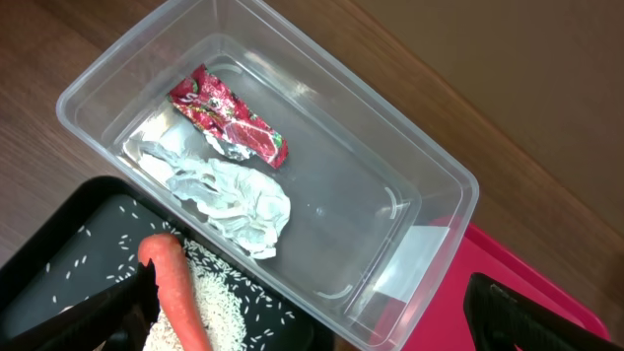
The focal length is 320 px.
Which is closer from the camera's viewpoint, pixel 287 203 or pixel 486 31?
pixel 287 203

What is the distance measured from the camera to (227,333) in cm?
31.0

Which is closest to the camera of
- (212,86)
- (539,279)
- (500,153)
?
(212,86)

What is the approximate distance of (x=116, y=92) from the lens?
0.916ft

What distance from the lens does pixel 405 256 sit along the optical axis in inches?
12.77

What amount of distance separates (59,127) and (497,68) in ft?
1.617

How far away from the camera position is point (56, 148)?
0.313 meters

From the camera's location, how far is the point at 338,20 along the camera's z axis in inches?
16.92

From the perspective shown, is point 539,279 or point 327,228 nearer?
point 327,228

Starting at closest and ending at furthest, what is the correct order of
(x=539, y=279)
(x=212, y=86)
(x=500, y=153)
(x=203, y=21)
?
(x=203, y=21) < (x=212, y=86) < (x=539, y=279) < (x=500, y=153)

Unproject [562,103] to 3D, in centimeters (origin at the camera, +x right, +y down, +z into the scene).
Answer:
(29.5, -8.5, 37.3)

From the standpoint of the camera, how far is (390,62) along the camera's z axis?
0.435 m

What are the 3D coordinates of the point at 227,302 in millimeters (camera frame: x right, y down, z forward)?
(-84, 126, 316)

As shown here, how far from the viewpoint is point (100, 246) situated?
0.301 metres

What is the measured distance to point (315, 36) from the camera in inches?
16.35

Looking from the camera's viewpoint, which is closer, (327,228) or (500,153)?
(327,228)

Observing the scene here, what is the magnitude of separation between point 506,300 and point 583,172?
0.481 meters

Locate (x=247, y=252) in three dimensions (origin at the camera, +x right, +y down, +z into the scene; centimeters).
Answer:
(-5.9, 7.1, 29.5)

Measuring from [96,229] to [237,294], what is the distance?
0.487ft

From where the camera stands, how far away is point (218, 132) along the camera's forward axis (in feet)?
1.108

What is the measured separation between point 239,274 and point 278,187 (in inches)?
3.81

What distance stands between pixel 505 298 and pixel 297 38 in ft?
0.899

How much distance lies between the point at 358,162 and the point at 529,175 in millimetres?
264
